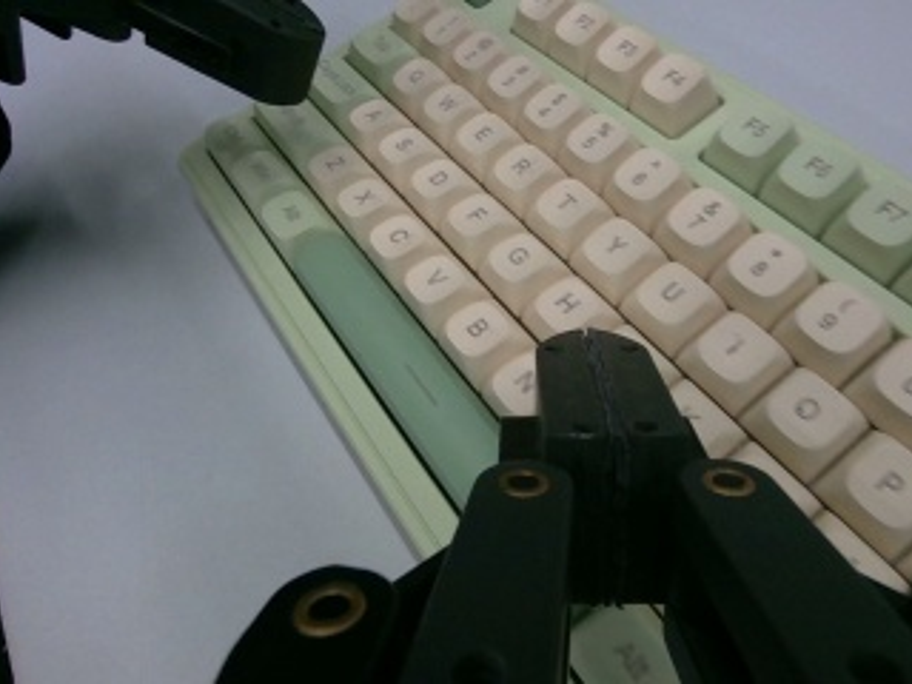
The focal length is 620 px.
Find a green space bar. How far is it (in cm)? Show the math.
Position in the image: (446, 420)
Edge pixels: (370, 381), (428, 340)
Apparent size = √((428 - 370)² + (381 - 340)²) = 71 px
Actual size ≈ 1.6 cm
Distance from the camera = focal length · actual size / apparent size = 620 · 1.6 / 71 = 14.0 cm
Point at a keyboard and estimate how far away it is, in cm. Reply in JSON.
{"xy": [522, 180], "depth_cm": 16.4}
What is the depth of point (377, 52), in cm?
20.2
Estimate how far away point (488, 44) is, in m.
0.190
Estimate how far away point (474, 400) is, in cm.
13.7
